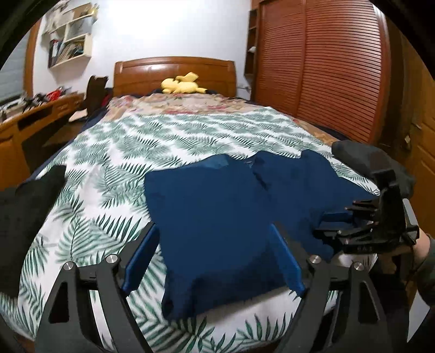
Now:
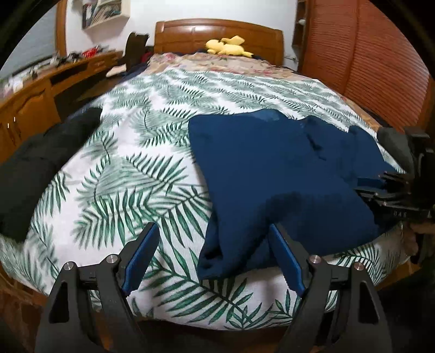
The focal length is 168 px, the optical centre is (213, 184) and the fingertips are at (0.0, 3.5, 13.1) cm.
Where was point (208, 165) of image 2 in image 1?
[163, 224]
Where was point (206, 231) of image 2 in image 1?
[164, 283]
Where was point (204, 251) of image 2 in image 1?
[165, 300]
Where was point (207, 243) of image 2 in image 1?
[165, 292]
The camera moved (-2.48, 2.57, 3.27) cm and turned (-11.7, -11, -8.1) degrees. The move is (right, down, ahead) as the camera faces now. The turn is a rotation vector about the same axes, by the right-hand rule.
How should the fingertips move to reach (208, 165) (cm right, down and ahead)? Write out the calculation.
In image 1: (163, 224)
Lens distortion: too large to triangulate
Estimated depth ≈ 19.3 cm
Right of the camera = (x - centre x) · depth / focal length = (208 - 213) · 19.3 / 168 = -0.6 cm
Down from the camera = (y - centre y) · depth / focal length = (165 - 184) · 19.3 / 168 = -2.2 cm
Offset = (right, down, depth) - fingertips = (-0.6, -2.2, 19.3) - (0.0, 3.5, 13.1) = (-0.6, -5.7, 6.2) cm
Would the fingertips close on that exact spot? no
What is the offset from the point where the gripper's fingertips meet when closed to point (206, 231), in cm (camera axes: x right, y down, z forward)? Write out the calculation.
In image 1: (164, 283)
Lens distortion: too large to triangulate
Estimated depth ≈ 14.6 cm
Right of the camera = (x - centre x) · depth / focal length = (206 - 213) · 14.6 / 168 = -0.6 cm
Down from the camera = (y - centre y) · depth / focal length = (231 - 184) · 14.6 / 168 = 4.1 cm
Offset = (right, down, depth) - fingertips = (-0.6, 4.1, 14.6) - (0.0, 3.5, 13.1) = (-0.6, 0.6, 1.5) cm
Would the fingertips close on that exact spot? maybe
